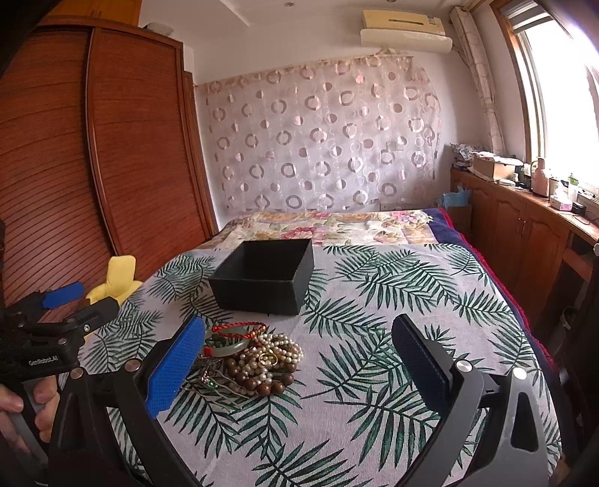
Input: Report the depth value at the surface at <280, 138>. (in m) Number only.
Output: 2.011
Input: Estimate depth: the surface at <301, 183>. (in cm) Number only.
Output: 217.7
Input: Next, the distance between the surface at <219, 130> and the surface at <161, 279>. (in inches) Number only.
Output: 84.3
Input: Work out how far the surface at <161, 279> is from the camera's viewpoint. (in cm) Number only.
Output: 44.6
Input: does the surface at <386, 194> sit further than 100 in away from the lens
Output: no
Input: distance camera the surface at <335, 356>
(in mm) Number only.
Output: 234
